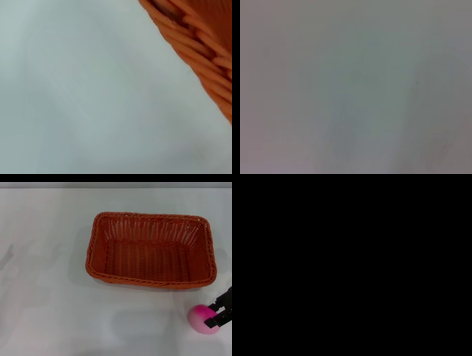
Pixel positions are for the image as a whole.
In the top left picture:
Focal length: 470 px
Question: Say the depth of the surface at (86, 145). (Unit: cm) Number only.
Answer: 28.3

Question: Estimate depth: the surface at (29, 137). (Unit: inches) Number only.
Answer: 12.0

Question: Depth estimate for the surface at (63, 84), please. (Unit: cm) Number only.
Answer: 30.0

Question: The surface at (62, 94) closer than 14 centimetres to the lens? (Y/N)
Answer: N

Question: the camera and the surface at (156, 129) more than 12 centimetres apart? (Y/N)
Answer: Y

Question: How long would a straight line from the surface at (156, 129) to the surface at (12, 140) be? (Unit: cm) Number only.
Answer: 10.4

